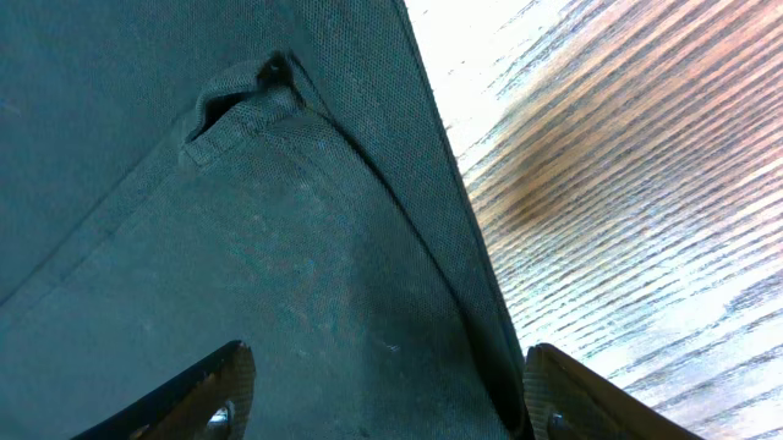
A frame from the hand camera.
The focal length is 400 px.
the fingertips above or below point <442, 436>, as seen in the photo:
above
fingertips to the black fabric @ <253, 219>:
2.1 inches to the left / 0.2 inches up / 2.8 inches forward
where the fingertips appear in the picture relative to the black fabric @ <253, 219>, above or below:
below
